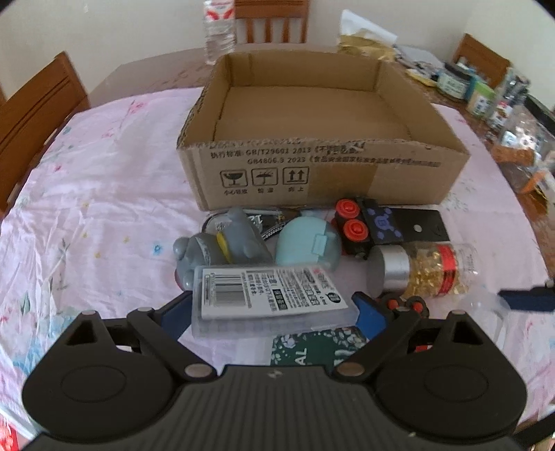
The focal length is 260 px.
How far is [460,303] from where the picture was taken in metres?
0.18

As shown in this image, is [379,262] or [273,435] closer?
[273,435]

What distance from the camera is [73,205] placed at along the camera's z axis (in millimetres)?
234

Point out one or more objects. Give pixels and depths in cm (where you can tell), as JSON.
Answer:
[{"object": "pale blue shell", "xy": [309, 243], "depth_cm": 19.2}, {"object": "pink cloth", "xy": [104, 208], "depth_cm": 23.1}, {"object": "clear case", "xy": [274, 298]}, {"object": "cardboard box", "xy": [326, 173], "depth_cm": 19.8}]

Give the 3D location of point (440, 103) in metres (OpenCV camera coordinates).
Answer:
(0.339, -0.265, 0.400)

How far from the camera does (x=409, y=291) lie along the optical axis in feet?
0.54

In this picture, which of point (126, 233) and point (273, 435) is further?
point (126, 233)

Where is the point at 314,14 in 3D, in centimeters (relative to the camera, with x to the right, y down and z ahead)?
(18.9, -104.5, 89.2)

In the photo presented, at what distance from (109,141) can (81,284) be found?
219 mm

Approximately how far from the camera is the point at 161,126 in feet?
1.02

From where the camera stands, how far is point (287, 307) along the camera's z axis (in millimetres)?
129

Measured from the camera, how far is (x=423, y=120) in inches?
9.67

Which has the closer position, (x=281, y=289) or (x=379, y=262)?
(x=281, y=289)

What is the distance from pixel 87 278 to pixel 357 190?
0.26 metres

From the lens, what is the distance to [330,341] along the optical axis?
13.4 centimetres

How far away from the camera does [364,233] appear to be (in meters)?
0.19

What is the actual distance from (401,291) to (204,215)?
17.6 cm

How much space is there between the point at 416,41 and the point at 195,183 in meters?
1.52
